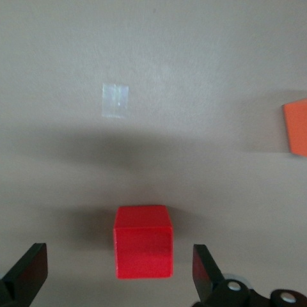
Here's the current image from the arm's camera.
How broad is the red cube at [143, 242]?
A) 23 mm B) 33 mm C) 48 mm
C
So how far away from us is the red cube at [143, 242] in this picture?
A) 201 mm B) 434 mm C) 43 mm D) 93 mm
A
